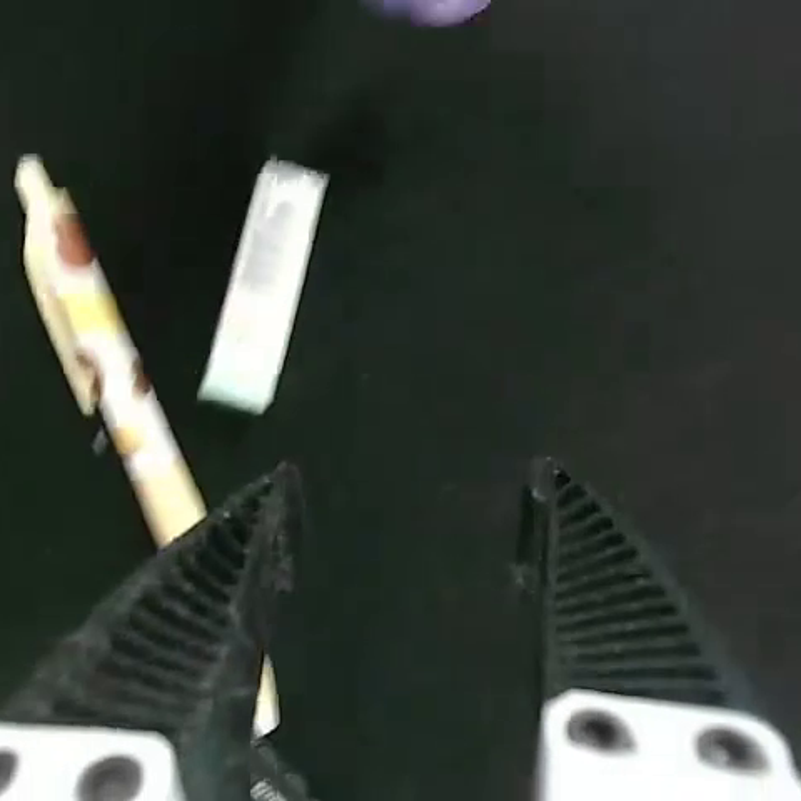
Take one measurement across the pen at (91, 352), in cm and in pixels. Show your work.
Actual size ≈ 1.7 cm
Opposite edges: (63, 365), (128, 336)
Size in pixels = √((128 - 63)² + (365 - 336)²) = 71 px
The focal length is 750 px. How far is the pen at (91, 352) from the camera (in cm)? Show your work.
Depth = focal length × actual size / size in pixels = 750 × 1.7 / 71 = 18.0 cm
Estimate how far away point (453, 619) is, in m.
0.214
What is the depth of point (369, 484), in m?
0.211
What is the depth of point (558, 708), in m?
0.078
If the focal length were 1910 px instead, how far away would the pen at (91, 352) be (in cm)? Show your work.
Depth = focal length × actual size / size in pixels = 1910 × 1.7 / 71 = 45.7 cm
